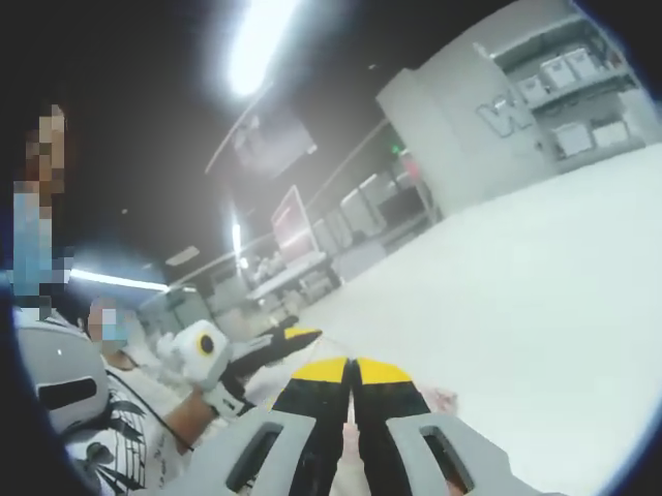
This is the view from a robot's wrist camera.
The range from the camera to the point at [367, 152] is 376.0 cm.
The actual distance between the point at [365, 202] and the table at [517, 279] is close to 416.3 cm.
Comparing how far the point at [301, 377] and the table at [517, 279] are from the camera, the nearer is the point at [301, 377].
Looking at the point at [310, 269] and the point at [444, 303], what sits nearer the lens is the point at [444, 303].
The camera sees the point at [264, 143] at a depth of 66.4 cm.
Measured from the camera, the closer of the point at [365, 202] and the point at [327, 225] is the point at [365, 202].
